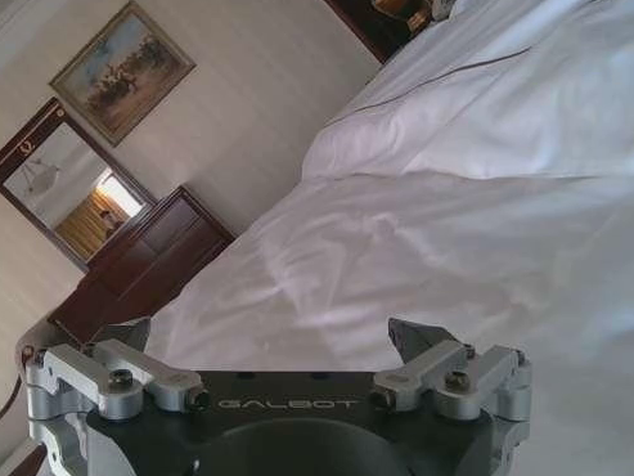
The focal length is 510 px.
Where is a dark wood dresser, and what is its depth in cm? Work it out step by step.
Location: (142, 269)
Edge pixels: (73, 336), (204, 209)
Span in the image = √((204 - 73)² + (336 - 209)²) = 182 px
Real span ≈ 112.9 cm
Depth = focal length × real span / span in the image = 510 × 112.9 / 182 = 316.4 cm
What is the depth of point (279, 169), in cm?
354.1
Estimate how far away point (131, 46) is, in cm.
340.6
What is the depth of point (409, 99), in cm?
81.3
